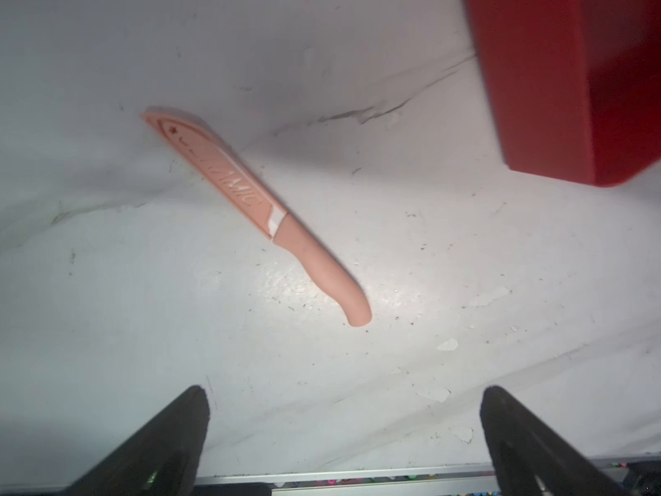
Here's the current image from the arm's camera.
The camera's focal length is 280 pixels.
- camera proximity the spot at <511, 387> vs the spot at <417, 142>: the spot at <417, 142>
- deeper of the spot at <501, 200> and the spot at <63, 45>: the spot at <501, 200>
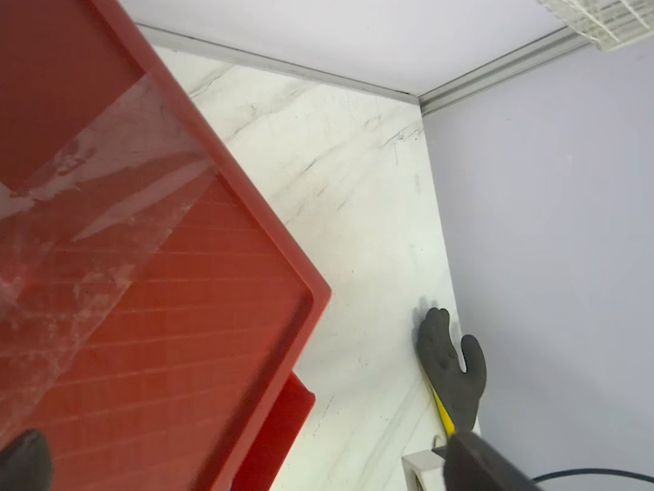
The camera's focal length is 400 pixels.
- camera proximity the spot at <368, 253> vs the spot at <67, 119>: the spot at <67, 119>
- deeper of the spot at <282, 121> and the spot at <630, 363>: the spot at <630, 363>
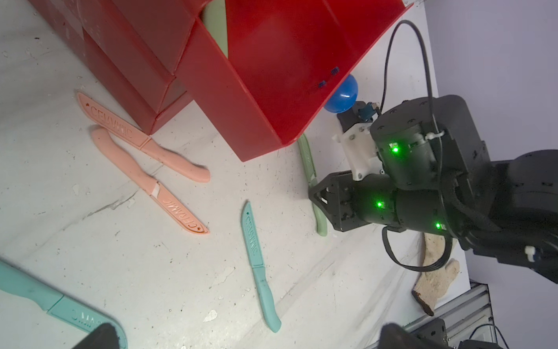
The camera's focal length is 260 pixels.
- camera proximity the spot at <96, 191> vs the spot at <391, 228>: the spot at <96, 191>
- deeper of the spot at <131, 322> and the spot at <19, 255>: the spot at <131, 322>
